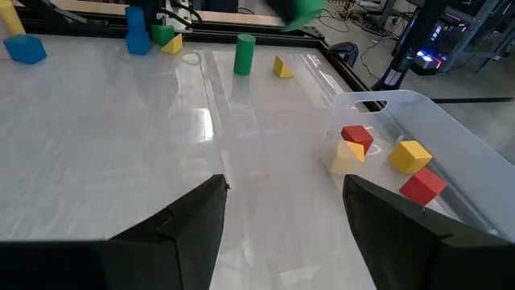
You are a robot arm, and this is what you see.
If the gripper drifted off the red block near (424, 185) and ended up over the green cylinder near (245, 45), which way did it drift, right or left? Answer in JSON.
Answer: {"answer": "left"}
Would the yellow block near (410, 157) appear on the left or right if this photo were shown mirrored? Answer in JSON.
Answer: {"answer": "left"}
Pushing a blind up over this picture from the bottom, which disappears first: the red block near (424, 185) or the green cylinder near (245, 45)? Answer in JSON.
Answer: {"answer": "the red block"}
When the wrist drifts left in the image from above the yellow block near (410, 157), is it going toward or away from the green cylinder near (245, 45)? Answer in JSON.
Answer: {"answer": "toward"}
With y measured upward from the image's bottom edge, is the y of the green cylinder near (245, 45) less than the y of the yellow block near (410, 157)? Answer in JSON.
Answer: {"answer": "no"}
